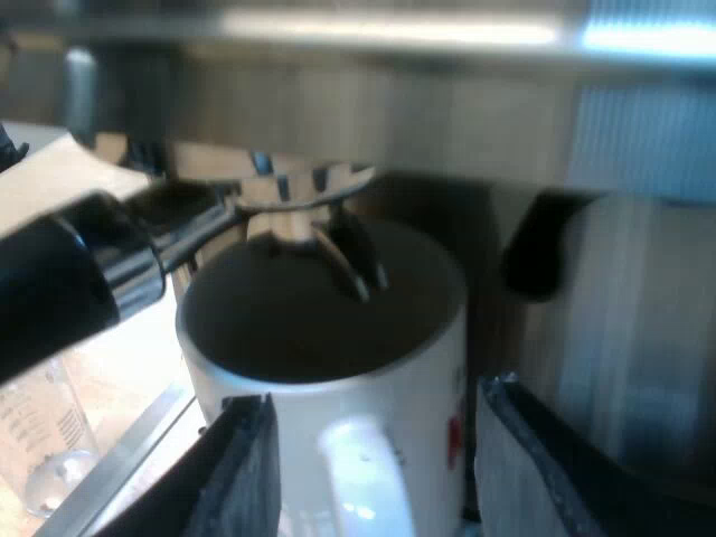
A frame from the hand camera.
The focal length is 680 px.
the spot at pixel (90, 171) or the metal holder at pixel (300, 201) nearer to camera
Answer: the metal holder at pixel (300, 201)
What is the depth value of the curved white mug handle at pixel (358, 470)?
Answer: 160 millimetres
I need the actual distance from the spot at pixel (481, 74) to the metal holder at pixel (300, 201), not the on-screen one.
Answer: 83 millimetres
Give me the range from the camera to the spot at pixel (52, 432).
Answer: 303 millimetres
